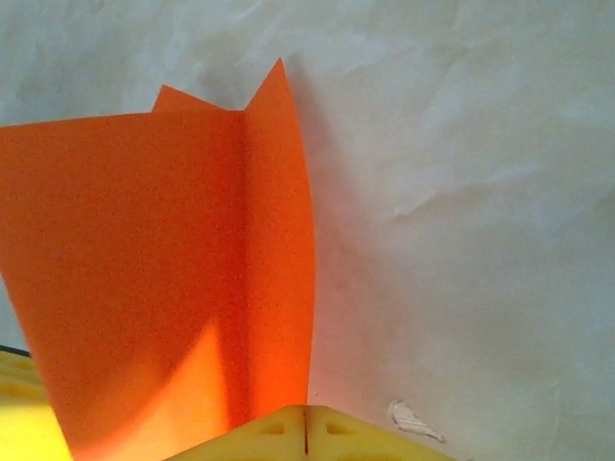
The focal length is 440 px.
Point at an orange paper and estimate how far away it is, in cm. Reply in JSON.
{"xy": [151, 236], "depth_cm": 9.6}
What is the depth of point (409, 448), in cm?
7.2
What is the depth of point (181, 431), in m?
0.108
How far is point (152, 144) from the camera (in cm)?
9.4
